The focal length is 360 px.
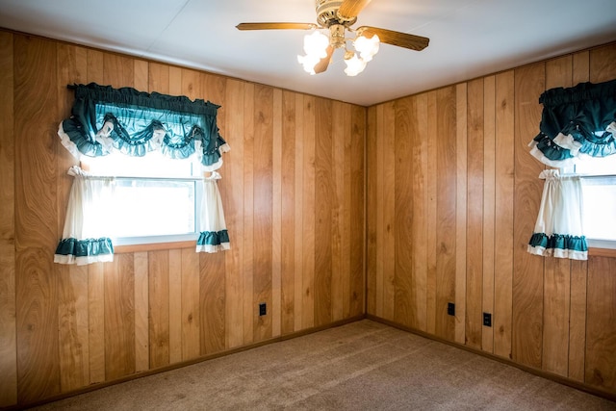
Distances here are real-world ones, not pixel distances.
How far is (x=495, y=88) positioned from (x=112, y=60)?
120 inches

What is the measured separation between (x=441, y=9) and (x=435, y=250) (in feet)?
7.23

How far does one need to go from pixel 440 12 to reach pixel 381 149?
2.02 m

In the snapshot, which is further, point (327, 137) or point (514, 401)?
point (327, 137)

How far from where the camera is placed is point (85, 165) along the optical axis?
2506 mm

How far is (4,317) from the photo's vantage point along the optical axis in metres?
2.27

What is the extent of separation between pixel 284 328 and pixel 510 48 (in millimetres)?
3022

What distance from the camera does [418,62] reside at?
2.82 m

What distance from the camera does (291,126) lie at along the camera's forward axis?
11.6 feet

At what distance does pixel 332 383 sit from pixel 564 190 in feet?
7.20

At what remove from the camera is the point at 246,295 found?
3279 mm

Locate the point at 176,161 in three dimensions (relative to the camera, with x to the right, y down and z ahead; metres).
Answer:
(-1.08, -0.36, 2.95)

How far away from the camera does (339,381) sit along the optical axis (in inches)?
106

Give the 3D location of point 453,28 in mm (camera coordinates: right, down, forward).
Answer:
(914, -1110, 2252)

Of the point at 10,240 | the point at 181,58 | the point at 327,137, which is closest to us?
the point at 10,240

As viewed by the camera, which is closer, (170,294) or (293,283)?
(170,294)

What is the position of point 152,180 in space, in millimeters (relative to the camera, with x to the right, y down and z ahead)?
(-1220, -196, 2820)

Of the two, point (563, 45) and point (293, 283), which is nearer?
point (563, 45)

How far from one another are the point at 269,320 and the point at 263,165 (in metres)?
1.47

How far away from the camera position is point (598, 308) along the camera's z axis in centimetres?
251

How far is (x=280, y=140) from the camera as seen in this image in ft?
11.4

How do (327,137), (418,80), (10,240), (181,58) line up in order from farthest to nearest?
1. (327,137)
2. (418,80)
3. (181,58)
4. (10,240)

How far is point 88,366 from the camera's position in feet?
8.36
